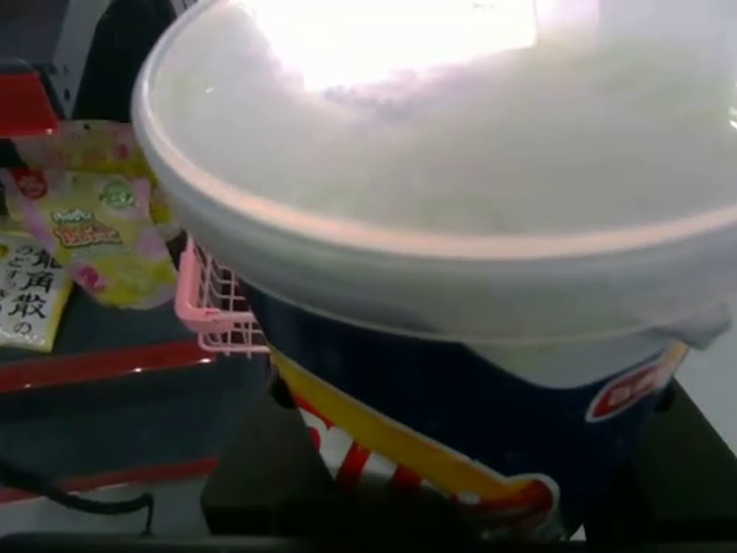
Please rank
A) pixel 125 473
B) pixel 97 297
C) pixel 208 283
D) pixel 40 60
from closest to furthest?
pixel 40 60
pixel 208 283
pixel 97 297
pixel 125 473

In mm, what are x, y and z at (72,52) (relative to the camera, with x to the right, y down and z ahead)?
(-209, -159, 374)

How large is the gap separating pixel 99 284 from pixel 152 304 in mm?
69

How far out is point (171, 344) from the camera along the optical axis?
69.4 centimetres

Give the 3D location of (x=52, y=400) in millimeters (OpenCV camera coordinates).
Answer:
(-618, 243, 1040)

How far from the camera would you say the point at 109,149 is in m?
0.65

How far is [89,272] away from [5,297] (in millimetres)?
133

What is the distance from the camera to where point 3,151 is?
2.455 ft

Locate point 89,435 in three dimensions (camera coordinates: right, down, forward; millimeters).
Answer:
(-540, 310, 1024)

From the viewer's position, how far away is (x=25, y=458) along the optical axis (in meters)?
1.00

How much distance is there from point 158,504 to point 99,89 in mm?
803

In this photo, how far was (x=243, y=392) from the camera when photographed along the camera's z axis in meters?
1.05

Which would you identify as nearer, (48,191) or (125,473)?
(48,191)

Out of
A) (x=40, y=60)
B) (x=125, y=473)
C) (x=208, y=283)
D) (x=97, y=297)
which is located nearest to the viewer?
(x=40, y=60)

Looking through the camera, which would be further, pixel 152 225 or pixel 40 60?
pixel 152 225

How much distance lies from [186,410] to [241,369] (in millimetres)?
130

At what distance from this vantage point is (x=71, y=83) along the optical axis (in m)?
0.37

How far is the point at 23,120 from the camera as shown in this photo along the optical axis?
14.45 inches

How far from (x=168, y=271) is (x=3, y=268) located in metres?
0.23

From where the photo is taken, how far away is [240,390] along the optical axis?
105.9cm

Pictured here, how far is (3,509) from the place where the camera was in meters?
1.02

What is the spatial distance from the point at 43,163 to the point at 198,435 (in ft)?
1.94
